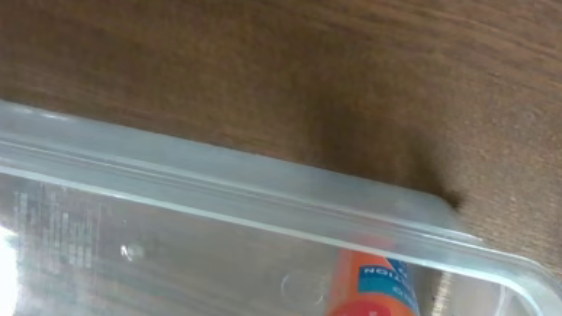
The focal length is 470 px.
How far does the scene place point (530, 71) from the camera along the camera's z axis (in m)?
0.189

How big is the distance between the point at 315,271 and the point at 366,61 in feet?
0.327

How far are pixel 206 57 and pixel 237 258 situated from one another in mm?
94

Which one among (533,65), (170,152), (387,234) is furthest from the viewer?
(170,152)

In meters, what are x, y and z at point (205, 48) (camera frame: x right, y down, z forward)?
(-0.032, -0.048, 0.215)

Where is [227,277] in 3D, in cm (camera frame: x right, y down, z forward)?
(-2.5, 5.8, 23.1)

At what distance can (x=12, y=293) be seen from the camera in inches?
10.06

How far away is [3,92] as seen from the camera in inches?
9.34

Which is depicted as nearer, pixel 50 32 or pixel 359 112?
pixel 359 112

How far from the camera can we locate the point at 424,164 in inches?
8.06

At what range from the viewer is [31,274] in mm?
251

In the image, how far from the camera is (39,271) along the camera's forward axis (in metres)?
0.250

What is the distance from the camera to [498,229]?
0.203m

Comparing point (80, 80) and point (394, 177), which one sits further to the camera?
point (80, 80)

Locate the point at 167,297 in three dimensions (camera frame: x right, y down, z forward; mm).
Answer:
(-55, 70, 239)

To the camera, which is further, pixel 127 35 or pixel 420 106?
pixel 127 35

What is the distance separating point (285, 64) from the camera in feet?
0.687

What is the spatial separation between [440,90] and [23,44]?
0.187 meters

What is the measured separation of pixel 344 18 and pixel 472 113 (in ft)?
0.225

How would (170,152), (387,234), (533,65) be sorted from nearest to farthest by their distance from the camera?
(387,234) → (533,65) → (170,152)

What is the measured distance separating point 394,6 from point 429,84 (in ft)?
0.118

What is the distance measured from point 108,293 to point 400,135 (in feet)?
0.537

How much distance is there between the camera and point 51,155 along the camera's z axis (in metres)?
0.131
